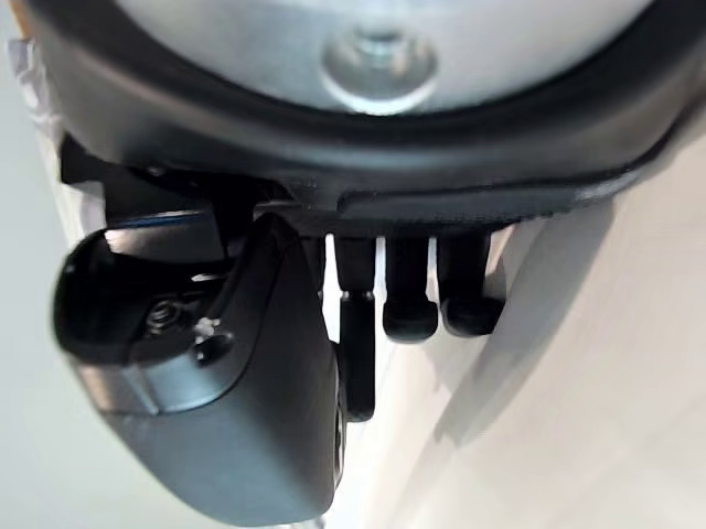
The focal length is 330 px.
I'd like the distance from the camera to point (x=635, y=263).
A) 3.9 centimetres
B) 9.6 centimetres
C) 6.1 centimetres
C)
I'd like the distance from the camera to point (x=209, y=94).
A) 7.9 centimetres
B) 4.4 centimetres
B)
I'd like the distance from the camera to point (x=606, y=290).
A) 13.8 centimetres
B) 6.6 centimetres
B)
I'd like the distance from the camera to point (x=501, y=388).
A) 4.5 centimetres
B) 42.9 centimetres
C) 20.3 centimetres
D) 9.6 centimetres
D)
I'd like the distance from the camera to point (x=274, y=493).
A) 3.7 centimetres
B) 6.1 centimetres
B)
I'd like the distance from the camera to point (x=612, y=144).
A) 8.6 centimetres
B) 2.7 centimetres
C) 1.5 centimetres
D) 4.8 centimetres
D)
